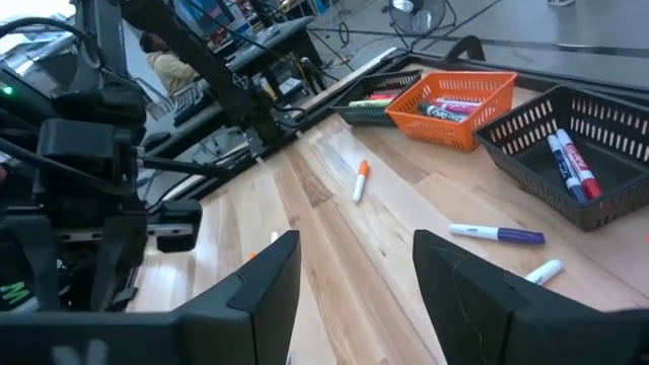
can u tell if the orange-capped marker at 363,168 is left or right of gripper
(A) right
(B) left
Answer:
A
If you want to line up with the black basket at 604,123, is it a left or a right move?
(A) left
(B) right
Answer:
B
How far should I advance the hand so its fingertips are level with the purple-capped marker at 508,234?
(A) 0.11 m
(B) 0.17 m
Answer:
B
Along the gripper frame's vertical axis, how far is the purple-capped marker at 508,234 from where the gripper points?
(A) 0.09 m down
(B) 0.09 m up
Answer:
A
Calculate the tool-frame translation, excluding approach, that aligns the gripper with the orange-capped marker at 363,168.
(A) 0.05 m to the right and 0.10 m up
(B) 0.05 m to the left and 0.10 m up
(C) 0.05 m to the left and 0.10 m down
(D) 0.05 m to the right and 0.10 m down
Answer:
D
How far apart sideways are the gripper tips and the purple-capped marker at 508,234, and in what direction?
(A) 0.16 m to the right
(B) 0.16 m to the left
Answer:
A
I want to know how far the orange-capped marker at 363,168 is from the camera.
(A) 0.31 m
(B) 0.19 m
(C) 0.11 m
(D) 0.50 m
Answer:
D
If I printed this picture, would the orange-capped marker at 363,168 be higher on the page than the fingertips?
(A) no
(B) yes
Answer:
B
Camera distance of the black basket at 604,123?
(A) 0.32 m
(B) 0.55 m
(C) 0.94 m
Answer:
A
